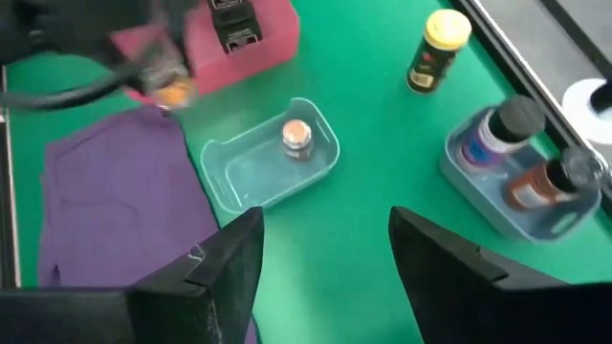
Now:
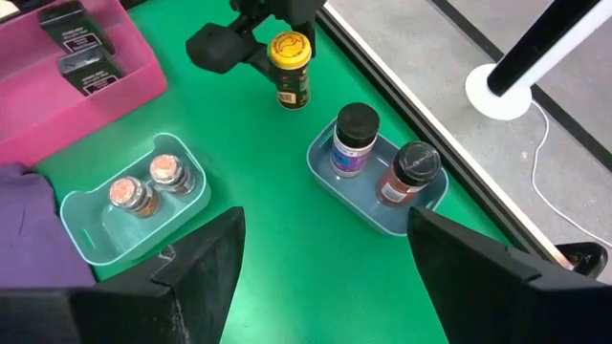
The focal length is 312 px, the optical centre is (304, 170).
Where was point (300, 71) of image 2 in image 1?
[453, 53]
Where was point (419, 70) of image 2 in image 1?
hidden
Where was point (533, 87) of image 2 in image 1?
out of view
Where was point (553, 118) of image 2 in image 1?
out of view
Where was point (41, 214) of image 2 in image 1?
[173, 155]
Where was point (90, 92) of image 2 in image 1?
[230, 48]
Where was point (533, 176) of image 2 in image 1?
out of view
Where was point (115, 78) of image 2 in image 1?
[255, 38]
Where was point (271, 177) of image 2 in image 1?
[392, 158]
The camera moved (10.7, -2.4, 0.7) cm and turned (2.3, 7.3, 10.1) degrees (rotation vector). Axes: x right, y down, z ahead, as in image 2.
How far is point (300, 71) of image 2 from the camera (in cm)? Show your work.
In image 1: (453, 53)
Lens distortion: small
Without the rotation = (453, 53) rotated by (-2.3, -7.3, -10.1) degrees = (385, 53)
Parallax in x = 385 - 300 = 85 px
Pixels from centre = 385 - 304 = 81 px
Depth = (focal length * move right - pixels from centre * move ahead) / parallax = (312 * 10.7 - 81 * 0.7) / 85 = (3338.4 - 56.7) / 85 = 3281.7 / 85 = 38.6 cm
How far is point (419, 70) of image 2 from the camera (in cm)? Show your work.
In image 1: hidden, so can't triangulate
Depth by eye ~ 150.3 cm
